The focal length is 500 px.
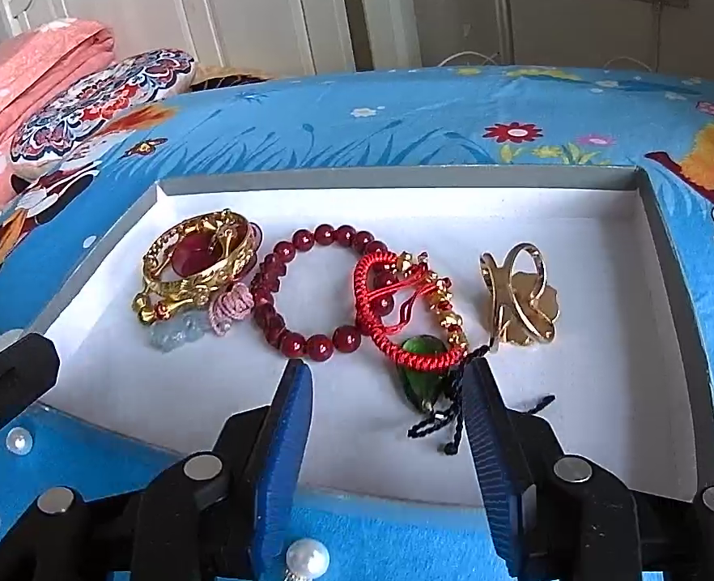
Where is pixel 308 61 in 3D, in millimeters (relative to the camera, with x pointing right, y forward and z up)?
(-95, 866, 427)

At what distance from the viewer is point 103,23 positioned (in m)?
1.069

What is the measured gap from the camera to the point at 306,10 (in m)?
0.792

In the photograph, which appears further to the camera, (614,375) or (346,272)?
(346,272)

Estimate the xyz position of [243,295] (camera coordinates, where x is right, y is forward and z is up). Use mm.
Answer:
(-52, 223, -3)

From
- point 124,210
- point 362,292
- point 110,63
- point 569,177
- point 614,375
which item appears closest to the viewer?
point 614,375

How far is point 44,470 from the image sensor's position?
19.3 cm

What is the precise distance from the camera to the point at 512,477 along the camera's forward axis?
0.238 ft

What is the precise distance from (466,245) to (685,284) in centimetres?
11.0

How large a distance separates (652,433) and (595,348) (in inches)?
1.75

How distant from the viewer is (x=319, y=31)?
2.656 feet

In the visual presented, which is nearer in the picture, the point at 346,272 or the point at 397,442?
the point at 397,442

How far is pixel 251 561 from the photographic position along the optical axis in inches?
2.53

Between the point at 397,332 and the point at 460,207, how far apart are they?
8.3 centimetres

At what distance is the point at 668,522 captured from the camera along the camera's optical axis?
0.062 m

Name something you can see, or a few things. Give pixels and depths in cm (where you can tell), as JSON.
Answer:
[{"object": "green pendant", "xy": [428, 382], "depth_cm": 18.6}, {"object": "gold ring", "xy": [520, 297]}, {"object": "pearl earring", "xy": [306, 561], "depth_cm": 14.1}, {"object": "white tray", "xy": [666, 285], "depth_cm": 17.7}, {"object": "dark red bead bracelet", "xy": [306, 285]}]

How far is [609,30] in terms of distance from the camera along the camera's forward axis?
1.976 ft

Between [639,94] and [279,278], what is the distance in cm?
33.0
